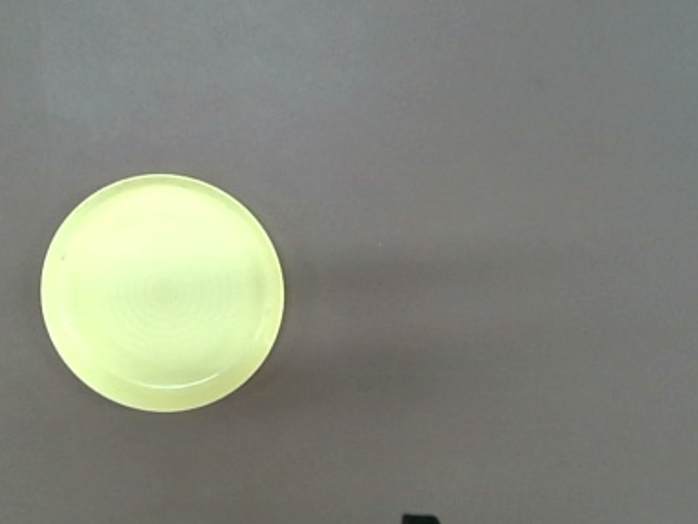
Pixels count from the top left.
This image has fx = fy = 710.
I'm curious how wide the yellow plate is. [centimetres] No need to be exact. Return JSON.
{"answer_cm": 19}
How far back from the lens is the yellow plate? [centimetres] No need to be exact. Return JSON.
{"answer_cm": 56}
